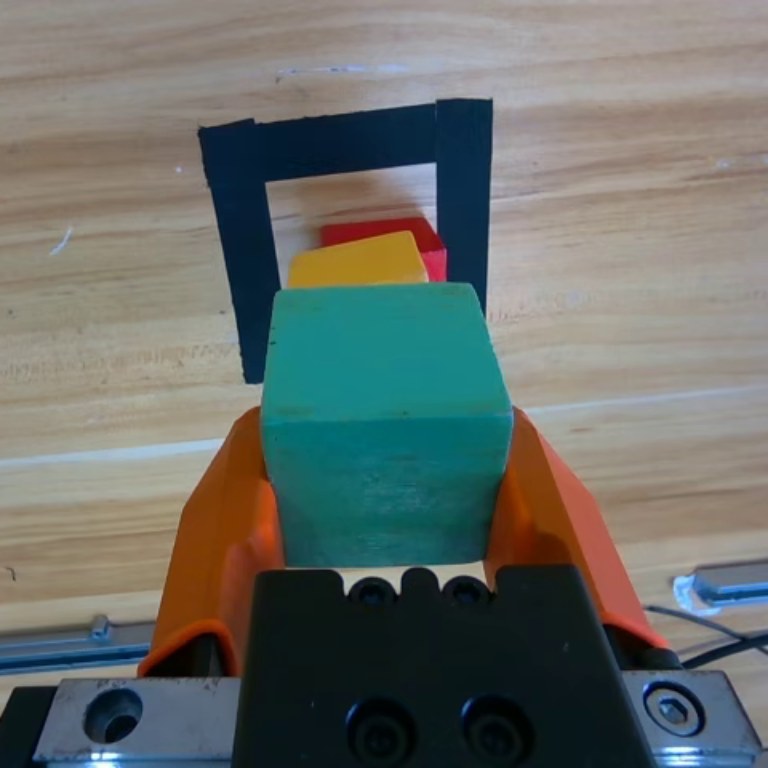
Would the yellow cube at column 380, row 260 need a longer hook than the teal-green cube at column 388, row 415 to pull it in to the camera?
Answer:
Yes.
Would the yellow cube at column 380, row 260 need a longer hook than the teal-green cube at column 388, row 415 to pull it in to the camera?
Answer:
Yes.
